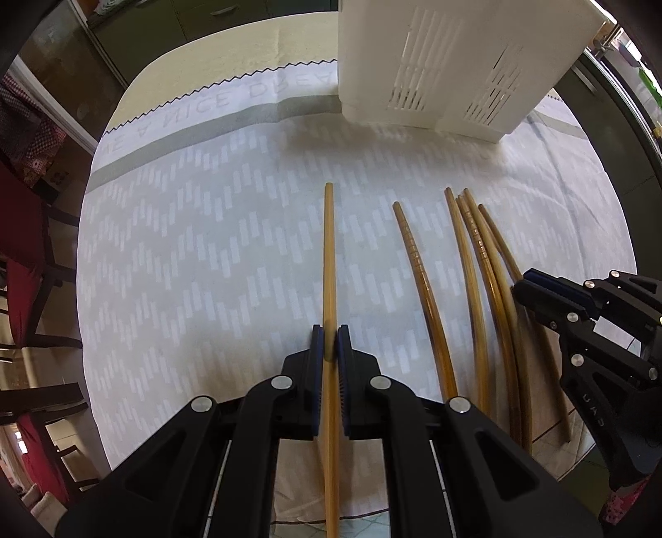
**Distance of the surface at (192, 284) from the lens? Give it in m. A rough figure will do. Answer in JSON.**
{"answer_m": 0.13}

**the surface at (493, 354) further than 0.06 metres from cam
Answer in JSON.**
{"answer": true}

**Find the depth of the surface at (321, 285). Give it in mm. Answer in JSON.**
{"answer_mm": 133}

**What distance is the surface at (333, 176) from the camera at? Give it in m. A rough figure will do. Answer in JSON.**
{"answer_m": 0.15}

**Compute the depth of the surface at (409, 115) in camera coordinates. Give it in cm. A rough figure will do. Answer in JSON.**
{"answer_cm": 14}

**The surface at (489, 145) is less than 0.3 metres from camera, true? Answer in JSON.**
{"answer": true}

